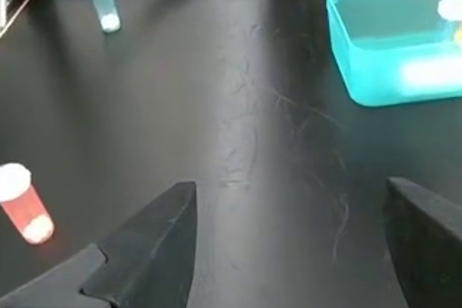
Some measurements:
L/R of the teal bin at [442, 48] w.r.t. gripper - Right.
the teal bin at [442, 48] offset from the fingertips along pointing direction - 290 mm.
